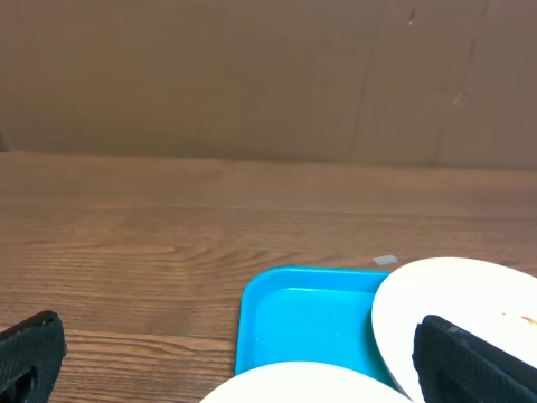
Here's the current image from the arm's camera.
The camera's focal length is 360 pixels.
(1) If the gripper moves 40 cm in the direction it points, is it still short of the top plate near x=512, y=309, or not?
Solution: Nope
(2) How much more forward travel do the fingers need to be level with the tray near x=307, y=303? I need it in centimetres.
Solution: Roughly 19 cm
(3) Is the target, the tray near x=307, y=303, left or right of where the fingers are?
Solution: Right
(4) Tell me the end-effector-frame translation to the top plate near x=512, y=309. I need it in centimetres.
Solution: 23 cm to the right, 15 cm down, 17 cm forward
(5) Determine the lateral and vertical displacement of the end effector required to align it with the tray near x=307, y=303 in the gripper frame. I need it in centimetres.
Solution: 6 cm to the right, 16 cm down
